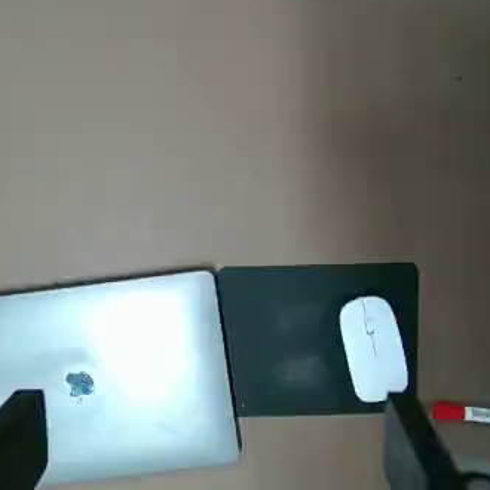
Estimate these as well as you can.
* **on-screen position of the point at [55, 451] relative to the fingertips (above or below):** below
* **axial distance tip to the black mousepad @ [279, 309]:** 0.434 m
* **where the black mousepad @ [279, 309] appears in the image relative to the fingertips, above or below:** above
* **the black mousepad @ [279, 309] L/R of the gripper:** right
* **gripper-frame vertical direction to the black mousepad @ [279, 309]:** down
